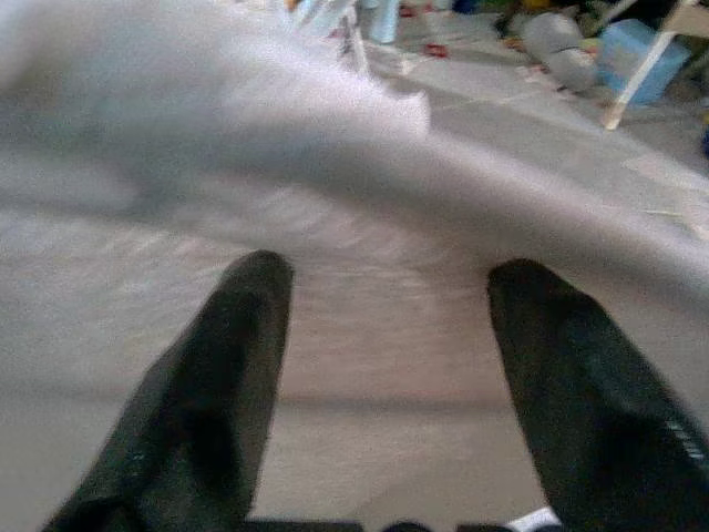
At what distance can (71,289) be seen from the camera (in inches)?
4.44

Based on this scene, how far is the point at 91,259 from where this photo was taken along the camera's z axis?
0.350 feet

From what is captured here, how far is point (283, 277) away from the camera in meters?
0.090

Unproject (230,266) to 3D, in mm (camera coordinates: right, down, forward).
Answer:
(-23, 1, 84)

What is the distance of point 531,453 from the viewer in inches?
3.18

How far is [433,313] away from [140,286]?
72 millimetres

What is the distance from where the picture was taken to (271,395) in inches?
2.95

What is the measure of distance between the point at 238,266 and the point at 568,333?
56mm

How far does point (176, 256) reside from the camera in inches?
4.11

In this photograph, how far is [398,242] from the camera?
3.70 inches

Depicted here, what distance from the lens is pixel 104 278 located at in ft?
0.361

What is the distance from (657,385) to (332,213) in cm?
5.7

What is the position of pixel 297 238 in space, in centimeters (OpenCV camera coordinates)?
(-1.1, -0.4, 8.9)

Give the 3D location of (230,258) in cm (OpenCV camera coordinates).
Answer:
(-2.7, -0.1, 10.2)

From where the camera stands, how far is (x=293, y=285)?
0.097m
